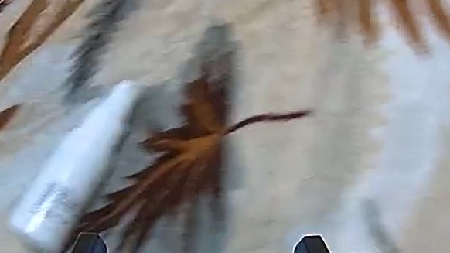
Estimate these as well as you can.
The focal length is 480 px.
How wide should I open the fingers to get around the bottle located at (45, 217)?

2.7 cm.

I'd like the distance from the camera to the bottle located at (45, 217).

21.1 cm.

